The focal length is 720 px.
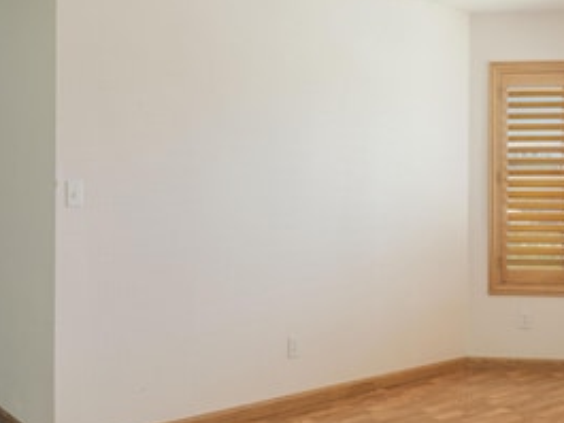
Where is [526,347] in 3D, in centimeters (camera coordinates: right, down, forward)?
(183, 101, 532)

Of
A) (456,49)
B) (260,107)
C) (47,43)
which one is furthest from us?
(456,49)

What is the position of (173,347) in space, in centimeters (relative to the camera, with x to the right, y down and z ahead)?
(-57, 72, 385)

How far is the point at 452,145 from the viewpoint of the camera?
5.28 metres

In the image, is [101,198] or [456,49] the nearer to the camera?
[101,198]

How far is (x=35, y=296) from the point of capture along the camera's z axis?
3.65 m

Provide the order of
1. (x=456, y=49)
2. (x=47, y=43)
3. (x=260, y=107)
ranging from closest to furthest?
(x=47, y=43), (x=260, y=107), (x=456, y=49)

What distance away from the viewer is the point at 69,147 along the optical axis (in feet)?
11.5

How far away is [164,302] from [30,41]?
1.51 meters

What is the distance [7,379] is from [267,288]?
4.92ft

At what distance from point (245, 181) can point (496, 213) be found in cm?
221

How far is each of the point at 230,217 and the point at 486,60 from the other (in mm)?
2543

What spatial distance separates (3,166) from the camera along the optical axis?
402 centimetres

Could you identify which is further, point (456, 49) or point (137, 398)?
point (456, 49)

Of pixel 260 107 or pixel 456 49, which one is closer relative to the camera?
pixel 260 107

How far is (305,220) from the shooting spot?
4420mm

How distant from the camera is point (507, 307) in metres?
5.34

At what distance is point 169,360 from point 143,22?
1771 mm

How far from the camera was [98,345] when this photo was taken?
3.59 metres

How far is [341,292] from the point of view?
4603mm

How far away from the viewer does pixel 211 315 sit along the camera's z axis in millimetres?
4005

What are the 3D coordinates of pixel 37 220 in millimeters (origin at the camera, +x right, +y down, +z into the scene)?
(-1214, 41, 3621)

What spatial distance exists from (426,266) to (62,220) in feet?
8.73
